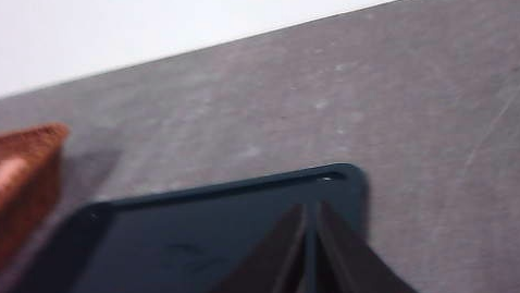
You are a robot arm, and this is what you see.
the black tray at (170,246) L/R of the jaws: left
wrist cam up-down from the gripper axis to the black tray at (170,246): down by 160 millimetres
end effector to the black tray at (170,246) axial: 193 millimetres
